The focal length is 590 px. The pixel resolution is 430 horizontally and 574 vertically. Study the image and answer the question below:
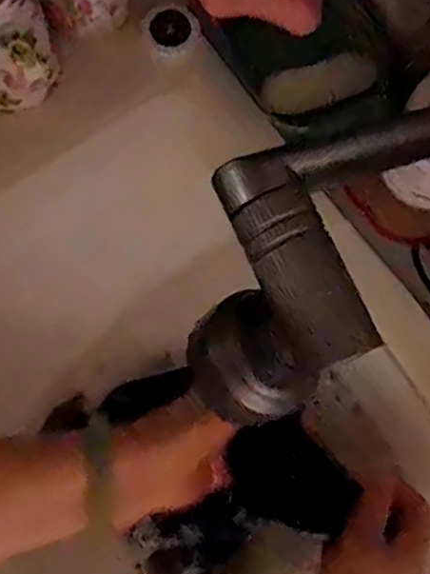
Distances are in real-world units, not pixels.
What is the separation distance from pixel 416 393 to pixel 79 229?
0.312 m

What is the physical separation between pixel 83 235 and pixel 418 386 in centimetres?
30.7

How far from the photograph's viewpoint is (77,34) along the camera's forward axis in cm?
44.1

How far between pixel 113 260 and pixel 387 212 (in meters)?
0.233

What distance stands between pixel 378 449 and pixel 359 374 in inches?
2.57

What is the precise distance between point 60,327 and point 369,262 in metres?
0.272

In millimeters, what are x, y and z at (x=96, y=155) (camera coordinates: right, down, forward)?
(-93, -102, 472)

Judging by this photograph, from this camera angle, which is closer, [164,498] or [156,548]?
[164,498]

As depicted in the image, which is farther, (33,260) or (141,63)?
(33,260)

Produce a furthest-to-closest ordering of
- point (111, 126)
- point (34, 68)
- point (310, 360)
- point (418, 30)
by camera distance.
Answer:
point (111, 126) → point (418, 30) → point (34, 68) → point (310, 360)

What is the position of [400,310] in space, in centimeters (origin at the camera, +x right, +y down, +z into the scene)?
(15.2, 2.1, 48.9)

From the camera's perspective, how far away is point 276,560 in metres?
0.484

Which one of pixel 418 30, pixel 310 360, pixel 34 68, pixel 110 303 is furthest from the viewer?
pixel 110 303

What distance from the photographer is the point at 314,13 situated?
0.431m

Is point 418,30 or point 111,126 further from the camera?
point 111,126

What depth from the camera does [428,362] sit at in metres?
0.488

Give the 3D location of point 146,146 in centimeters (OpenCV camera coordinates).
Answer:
(-5.5, -11.0, 47.9)

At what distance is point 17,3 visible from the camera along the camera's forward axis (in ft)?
1.146

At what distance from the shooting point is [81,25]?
17.04 inches

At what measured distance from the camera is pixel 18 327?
50.8 cm

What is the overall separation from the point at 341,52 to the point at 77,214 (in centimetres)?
23.6

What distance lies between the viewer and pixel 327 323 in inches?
7.66

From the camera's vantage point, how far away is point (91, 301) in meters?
0.524
